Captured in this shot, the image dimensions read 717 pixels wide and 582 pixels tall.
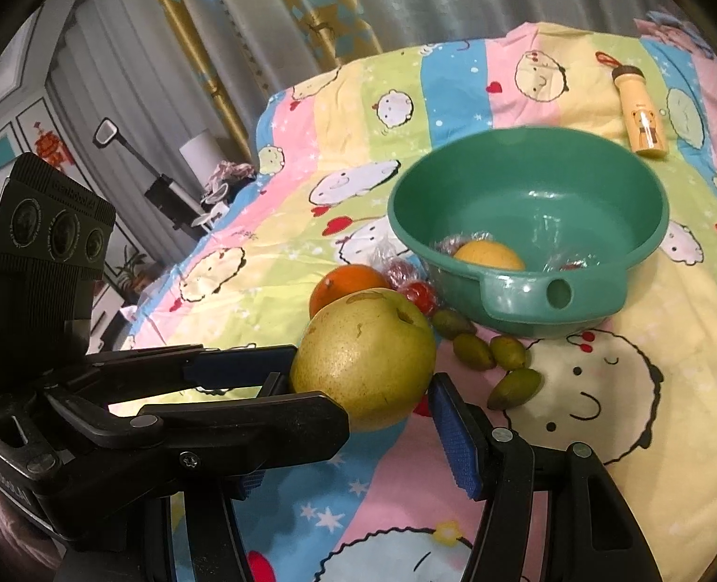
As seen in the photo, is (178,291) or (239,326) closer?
(239,326)

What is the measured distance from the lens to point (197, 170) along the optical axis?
3.437 feet

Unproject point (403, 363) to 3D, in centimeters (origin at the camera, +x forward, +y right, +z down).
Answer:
(9.6, 1.5, 2.5)

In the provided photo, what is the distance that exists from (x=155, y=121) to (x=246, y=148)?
0.66 meters

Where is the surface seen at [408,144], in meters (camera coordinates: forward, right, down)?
(0.492, 0.094, -0.276)

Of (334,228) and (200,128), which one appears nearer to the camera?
(334,228)

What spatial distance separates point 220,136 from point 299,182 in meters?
0.91

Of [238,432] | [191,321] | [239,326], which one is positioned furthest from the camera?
[191,321]

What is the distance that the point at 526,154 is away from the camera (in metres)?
0.23

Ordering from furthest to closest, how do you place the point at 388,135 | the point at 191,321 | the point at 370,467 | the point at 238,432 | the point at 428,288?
the point at 388,135 > the point at 191,321 > the point at 428,288 > the point at 370,467 > the point at 238,432

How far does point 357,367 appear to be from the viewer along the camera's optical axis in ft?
0.31

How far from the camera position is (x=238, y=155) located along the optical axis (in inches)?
45.82

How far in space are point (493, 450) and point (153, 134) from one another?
6.054 feet

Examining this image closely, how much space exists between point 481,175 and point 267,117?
58.6 centimetres

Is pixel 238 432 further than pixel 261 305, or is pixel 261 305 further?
pixel 261 305

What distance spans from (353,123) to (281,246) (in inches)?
12.49

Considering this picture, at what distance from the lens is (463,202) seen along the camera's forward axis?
0.871ft

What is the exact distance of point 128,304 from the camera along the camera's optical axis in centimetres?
172.4

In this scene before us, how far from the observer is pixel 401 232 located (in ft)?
0.55

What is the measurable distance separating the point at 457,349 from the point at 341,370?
10.1 centimetres

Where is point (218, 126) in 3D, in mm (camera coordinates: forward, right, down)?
(1080, -645, -769)

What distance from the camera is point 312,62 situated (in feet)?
2.65

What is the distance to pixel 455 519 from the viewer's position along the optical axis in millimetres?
103
